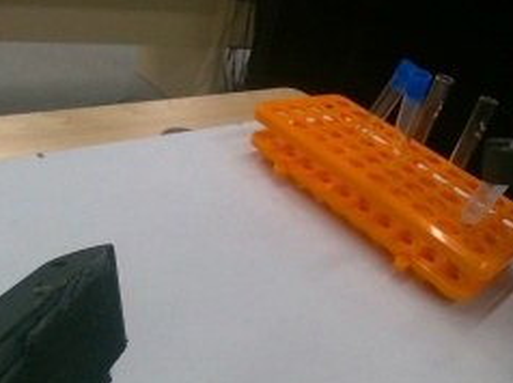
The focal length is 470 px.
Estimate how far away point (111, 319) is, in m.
0.087
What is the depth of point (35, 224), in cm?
29.2
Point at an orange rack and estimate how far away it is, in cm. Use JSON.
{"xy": [386, 183], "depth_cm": 36.1}
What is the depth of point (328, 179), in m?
0.403
